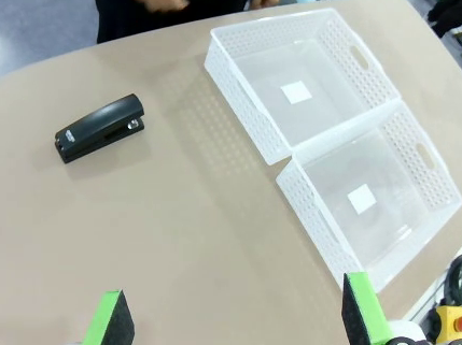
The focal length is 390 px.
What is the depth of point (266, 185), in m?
0.551
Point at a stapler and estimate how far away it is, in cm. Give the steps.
Location: (100, 127)
Opposite edges: (56, 148), (142, 108)
Apparent size = √((142 - 56)² + (148 - 108)²) = 95 px
True size ≈ 11.7 cm
Distance from the camera = focal length × true size / apparent size = 390 × 11.7 / 95 = 48.0 cm
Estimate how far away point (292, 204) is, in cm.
54.6
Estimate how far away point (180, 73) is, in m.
0.583
